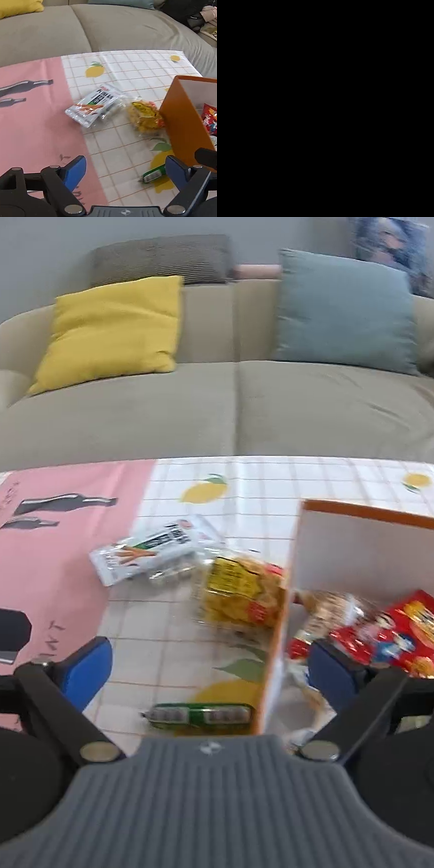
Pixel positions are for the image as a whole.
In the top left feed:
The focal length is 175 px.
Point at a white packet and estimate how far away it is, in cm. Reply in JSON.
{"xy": [96, 106], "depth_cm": 36.2}
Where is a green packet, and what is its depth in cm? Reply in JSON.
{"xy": [153, 174], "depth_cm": 30.0}
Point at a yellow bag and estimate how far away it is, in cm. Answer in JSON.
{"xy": [144, 117], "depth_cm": 35.7}
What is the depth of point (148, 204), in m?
0.282
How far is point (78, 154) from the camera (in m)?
0.319
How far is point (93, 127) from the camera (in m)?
0.364
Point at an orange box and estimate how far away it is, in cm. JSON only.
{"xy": [183, 120], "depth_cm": 32.6}
